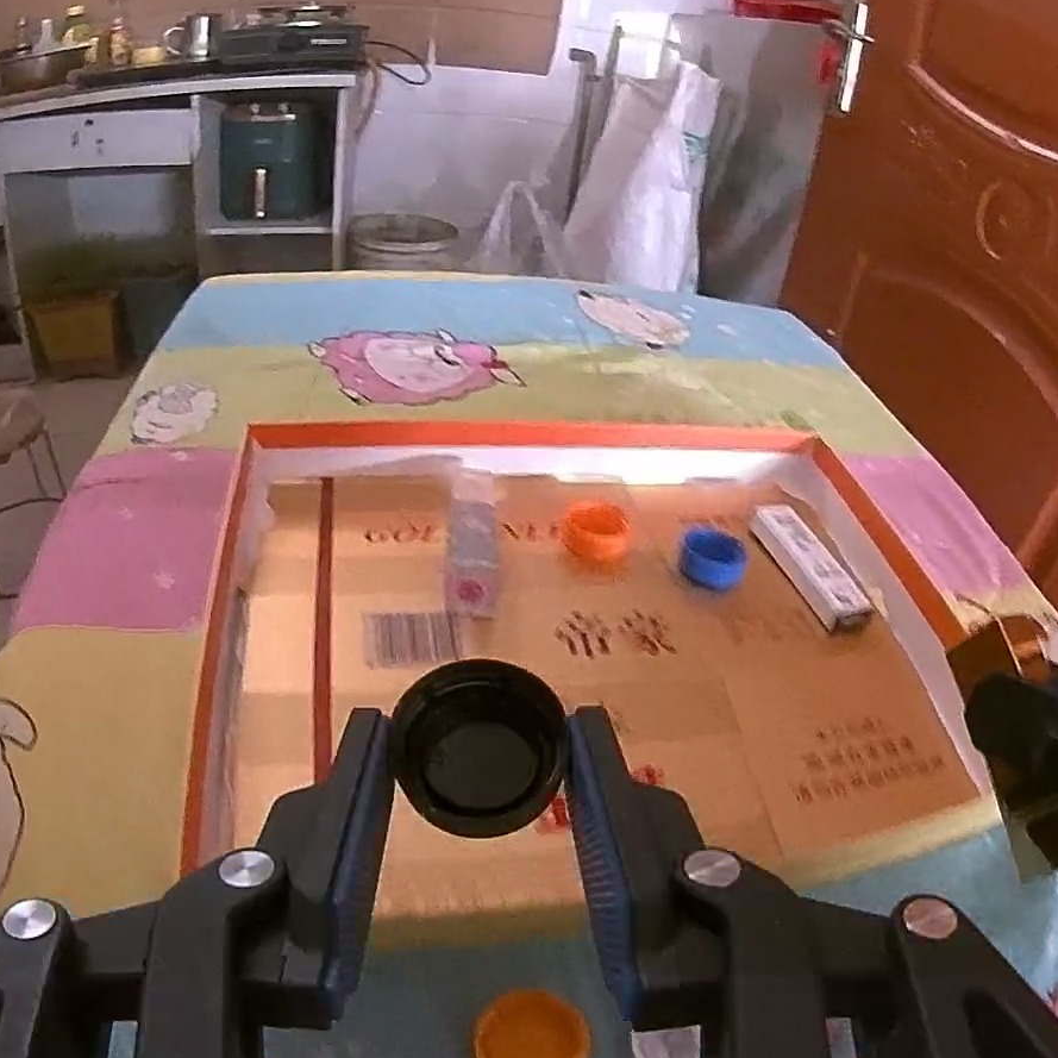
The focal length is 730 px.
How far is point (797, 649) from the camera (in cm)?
28.6
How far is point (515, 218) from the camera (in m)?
1.229
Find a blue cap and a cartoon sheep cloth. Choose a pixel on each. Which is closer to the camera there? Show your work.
Blue cap: pixel (711, 553), depth ≈ 31.2 cm
Cartoon sheep cloth: pixel (380, 365), depth ≈ 45.1 cm
Compare the depths: 31.2 < 45.1
Answer: blue cap
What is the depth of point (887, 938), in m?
0.064
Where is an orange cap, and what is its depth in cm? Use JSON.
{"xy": [532, 1038], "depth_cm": 16.2}
